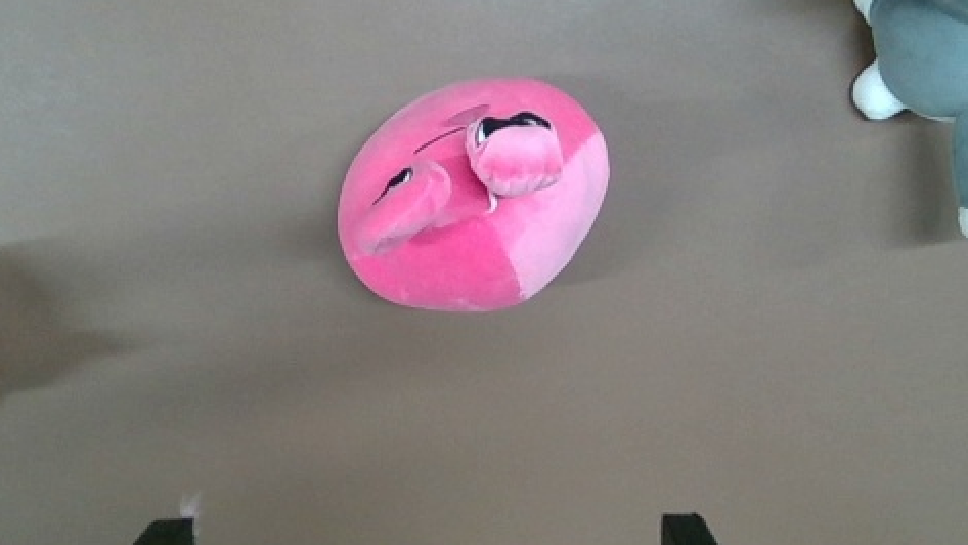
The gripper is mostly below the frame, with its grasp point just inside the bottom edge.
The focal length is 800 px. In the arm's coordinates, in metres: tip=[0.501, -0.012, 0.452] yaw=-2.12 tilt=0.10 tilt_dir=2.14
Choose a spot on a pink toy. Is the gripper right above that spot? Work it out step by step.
Pink toy: at (473, 193)
Spot straight below the gripper: (481, 235)
Gap right in the picture ≈ -0.003 m
Gap up in the picture ≈ 0.026 m
Picture right, in the arm's axes = (cos(yaw), sin(yaw)) = (cos(-2.12), sin(-2.12)) = (-0.522, -0.853)
Picture up, in the arm's axes = (-sin(yaw), cos(yaw)) = (0.853, -0.522)
Move = gap right · picture right + gap up · picture up = -0.003 · (-0.522, -0.853) + 0.026 · (0.853, -0.522) = (0.024, -0.011) m
Target = tip + move = (0.501, -0.012) + (0.024, -0.011) = (0.525, -0.023) m
Length of the move = √(0.024² + (-0.011)²) = 0.026 m
Lined up (within 0.02 m)? 0.026 ≥ 0.02, so no
